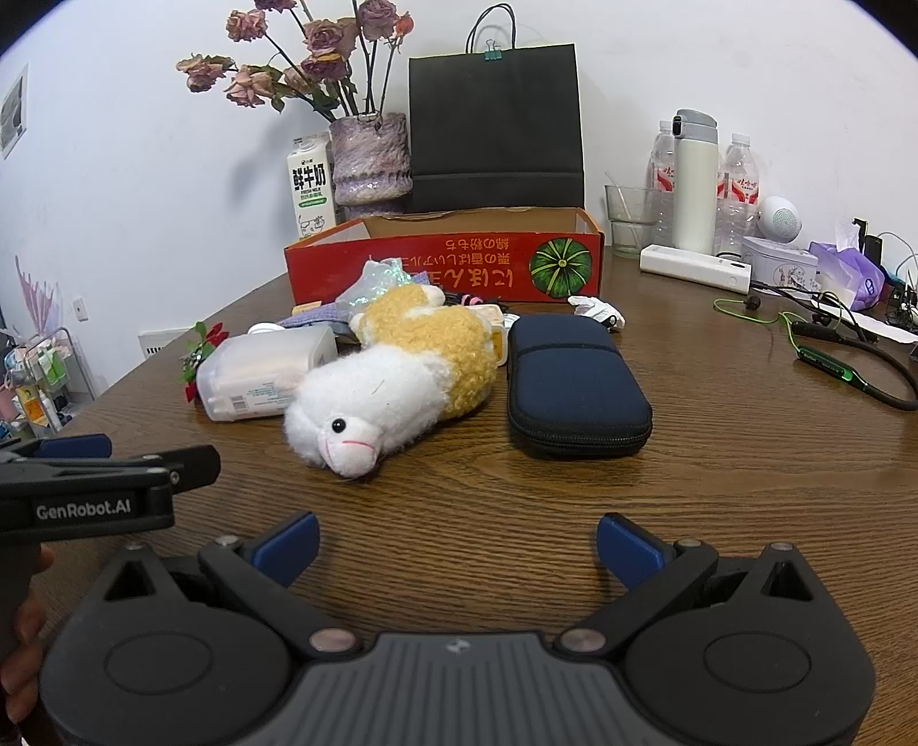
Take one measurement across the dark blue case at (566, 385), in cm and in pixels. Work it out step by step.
Actual span ~ 6.9 cm
Endpoints: (508, 385), (637, 385)
Span in the image = 637 - 508 = 129 px
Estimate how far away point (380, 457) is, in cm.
20.8
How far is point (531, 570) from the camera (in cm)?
15.4
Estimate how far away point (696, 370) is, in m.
0.275
